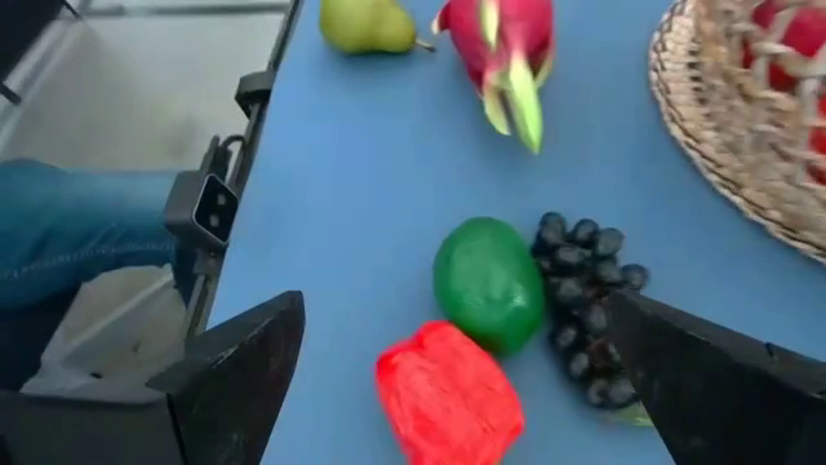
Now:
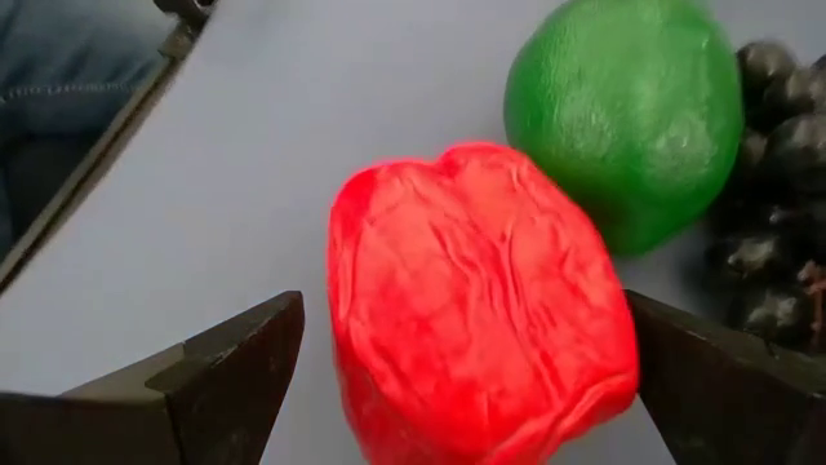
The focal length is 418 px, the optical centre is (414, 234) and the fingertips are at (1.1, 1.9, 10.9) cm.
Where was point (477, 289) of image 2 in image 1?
[453, 402]
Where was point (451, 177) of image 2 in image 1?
[425, 349]
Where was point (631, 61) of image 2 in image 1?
[485, 269]
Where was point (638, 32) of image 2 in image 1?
[484, 252]
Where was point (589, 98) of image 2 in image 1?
[475, 292]
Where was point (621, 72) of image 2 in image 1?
[484, 276]
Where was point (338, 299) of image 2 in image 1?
[398, 425]
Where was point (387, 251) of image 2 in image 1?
[412, 397]
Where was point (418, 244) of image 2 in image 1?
[424, 390]
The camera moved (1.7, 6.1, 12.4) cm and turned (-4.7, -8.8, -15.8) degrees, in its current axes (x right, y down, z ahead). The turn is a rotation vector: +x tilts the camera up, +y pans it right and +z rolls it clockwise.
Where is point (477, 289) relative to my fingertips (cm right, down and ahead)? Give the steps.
Match in image 1: (453, 402)
Lens distortion: small
With the camera's turn undone = (453, 402) rotated by (4.7, 8.8, 15.8) degrees = (474, 379)
Parallax in y = 379 − 289 = 90 px
Pixels from centre = 379 − 234 = 145 px
Depth = (focal length × move down − pixels from centre × move ahead) / parallax = (418 × 6.1 − 145 × 12.4) / 90 = (2549.8 − 1798) / 90 = 751.8 / 90 = 8.4 cm
Right of the camera = (x − centre x) × depth / focal length = (477 − 414) × 8.4 / 418 = 1.3 cm
Down from the camera = (y − centre y) × depth / focal length = (289 − 234) × 8.4 / 418 = 1.1 cm
From the fingertips = (right, down, depth) − fingertips = (1.3, 1.1, 8.4) − (1.1, 1.9, 10.9) = (0.2, -0.8, -2.5) cm
Is that point where the fingertips would close? maybe
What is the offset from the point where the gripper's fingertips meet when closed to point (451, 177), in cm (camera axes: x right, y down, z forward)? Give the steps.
Match in image 1: (425, 349)
Lens distortion: small
With the camera's turn undone = (425, 349) rotated by (4.7, 8.8, 15.8) degrees = (461, 322)
Parallax in y = 322 − 177 = 145 px
Pixels from centre = 322 − 234 = 88 px
Depth = (focal length × move down − pixels from centre × move ahead) / parallax = (418 × 6.1 − 88 × 12.4) / 145 = (2549.8 − 1091.2) / 145 = 1458.6 / 145 = 10.1 cm
Right of the camera = (x − centre x) × depth / focal length = (451 − 414) × 10.1 / 418 = 0.9 cm
Down from the camera = (y − centre y) × depth / focal length = (177 − 234) × 10.1 / 418 = -1.4 cm
From the fingertips = (right, down, depth) − fingertips = (0.9, -1.4, 10.1) − (1.1, 1.9, 10.9) = (-0.2, -3.3, -0.8) cm
Is that point where the fingertips would close? no
